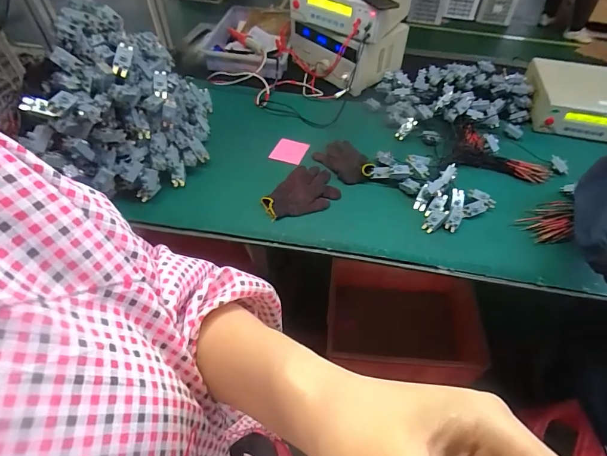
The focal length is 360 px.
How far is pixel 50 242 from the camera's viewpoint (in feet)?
0.62

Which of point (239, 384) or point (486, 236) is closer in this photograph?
point (239, 384)

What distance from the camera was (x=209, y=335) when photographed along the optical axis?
27.3cm

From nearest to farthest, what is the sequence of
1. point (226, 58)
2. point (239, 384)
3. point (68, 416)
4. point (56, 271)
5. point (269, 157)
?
point (68, 416)
point (56, 271)
point (239, 384)
point (269, 157)
point (226, 58)

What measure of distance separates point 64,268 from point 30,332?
0.119 ft

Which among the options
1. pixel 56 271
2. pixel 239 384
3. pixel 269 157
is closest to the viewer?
pixel 56 271

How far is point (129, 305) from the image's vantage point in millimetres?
222

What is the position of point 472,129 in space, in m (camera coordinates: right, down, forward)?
(0.514, -0.300, 1.029)

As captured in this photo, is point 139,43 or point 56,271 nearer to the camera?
point 56,271

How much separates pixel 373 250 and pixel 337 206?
5.96 inches

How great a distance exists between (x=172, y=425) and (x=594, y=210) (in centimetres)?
84.6

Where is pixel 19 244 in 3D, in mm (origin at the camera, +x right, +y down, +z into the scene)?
(-133, 7, 181)

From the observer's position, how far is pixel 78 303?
197 millimetres

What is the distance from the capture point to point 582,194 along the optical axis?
0.73 m

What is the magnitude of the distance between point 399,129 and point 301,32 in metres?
0.46

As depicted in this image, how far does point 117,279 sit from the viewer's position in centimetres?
21.4

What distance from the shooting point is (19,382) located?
0.16 metres

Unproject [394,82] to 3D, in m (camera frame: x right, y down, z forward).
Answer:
(0.297, -0.472, 1.113)

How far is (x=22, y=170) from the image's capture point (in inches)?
7.32

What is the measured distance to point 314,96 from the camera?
3.759ft

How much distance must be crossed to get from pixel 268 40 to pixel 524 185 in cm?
92.6

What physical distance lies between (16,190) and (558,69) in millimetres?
1516

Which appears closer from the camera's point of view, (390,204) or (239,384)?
(239,384)
